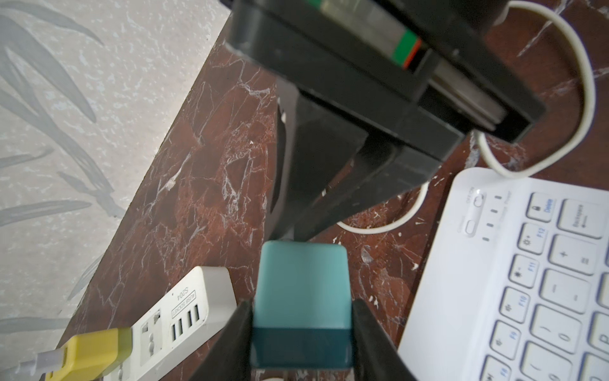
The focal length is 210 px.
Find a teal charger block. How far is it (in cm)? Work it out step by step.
Position in the image: (301, 332)
Opposite edges: (253, 304), (351, 305)
Size in pixels = √((351 − 253)² + (305 − 304)²) = 98 px
Actual size ≈ 3.8 cm
Depth = focal length × actual size / size in pixels = 210 × 3.8 / 98 = 8.1 cm
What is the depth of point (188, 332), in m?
0.177
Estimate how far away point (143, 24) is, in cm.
37.4
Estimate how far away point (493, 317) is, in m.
0.110
